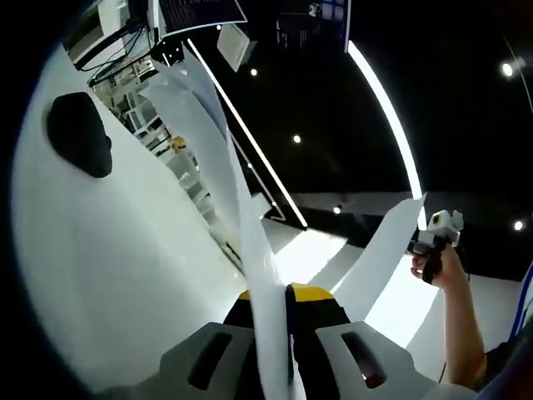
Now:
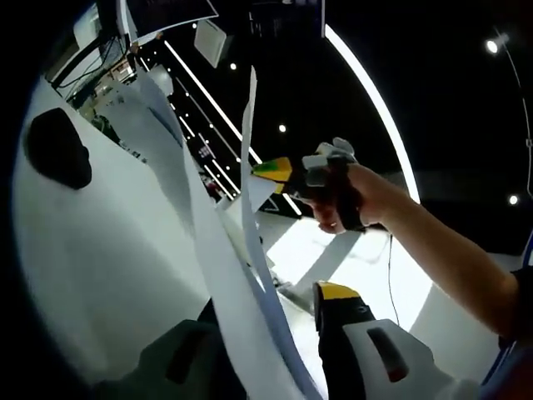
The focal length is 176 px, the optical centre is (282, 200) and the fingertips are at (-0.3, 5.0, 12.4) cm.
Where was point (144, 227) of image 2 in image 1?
[157, 227]
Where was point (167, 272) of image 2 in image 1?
[176, 275]
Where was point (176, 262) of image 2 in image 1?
[183, 265]
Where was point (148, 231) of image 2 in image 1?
[161, 232]
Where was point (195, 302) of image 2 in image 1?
[198, 307]
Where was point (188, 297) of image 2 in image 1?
[192, 302]
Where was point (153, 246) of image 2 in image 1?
[165, 248]
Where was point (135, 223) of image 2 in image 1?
[149, 223]
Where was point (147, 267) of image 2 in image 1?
[157, 269]
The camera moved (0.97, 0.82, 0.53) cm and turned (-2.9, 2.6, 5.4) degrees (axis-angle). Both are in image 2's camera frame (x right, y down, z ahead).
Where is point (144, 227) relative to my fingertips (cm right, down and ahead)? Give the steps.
In image 1: (157, 227)
Lens distortion: too large to triangulate
Estimated depth ≈ 19.6 cm
Right of the camera ≈ -20.1 cm
Down from the camera ≈ 3.9 cm
Offset = (right, down, depth) − fingertips = (-20.1, 3.9, 19.6) − (-0.3, 5.0, 12.4) = (-19.8, -1.1, 7.2) cm
Between the fingers? no
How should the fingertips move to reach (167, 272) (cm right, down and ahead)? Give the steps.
In image 1: (176, 275)
Lens distortion: too large to triangulate
Estimated depth ≈ 16.6 cm
Right of the camera ≈ -13.8 cm
Down from the camera ≈ 8.6 cm
Offset = (right, down, depth) − fingertips = (-13.8, 8.6, 16.6) − (-0.3, 5.0, 12.4) = (-13.5, 3.6, 4.2) cm
Between the fingers? no
